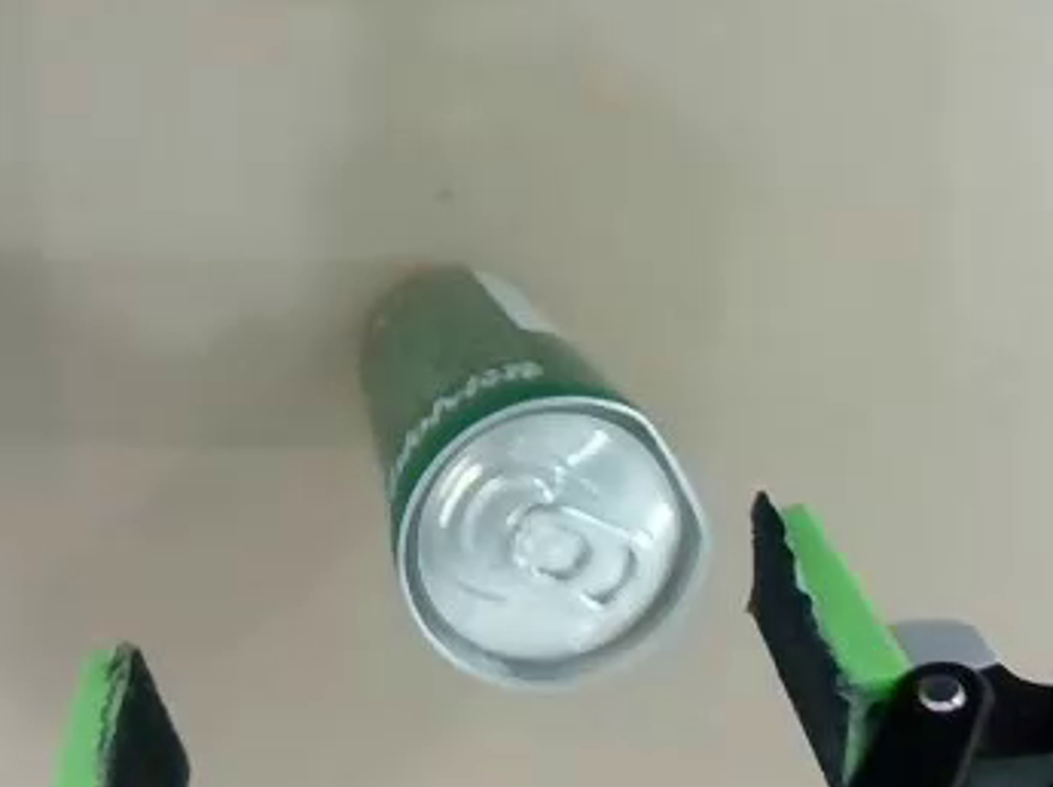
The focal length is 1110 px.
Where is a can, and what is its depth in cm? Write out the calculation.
Location: (550, 535)
Edge pixels: (392, 531), (635, 410)
Apparent span = sqrt((635 - 392)^2 + (531 - 410)^2) = 271 px
True span ≈ 4.3 cm
Distance from the camera = focal length * true span / apparent span = 1110 * 4.3 / 271 = 17.6 cm
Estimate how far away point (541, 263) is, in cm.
29.8
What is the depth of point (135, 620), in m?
0.306
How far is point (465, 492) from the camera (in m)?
0.173
